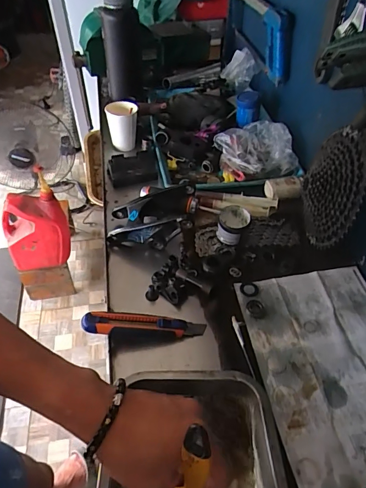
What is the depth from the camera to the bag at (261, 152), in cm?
79.3
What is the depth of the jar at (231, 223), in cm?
66.5
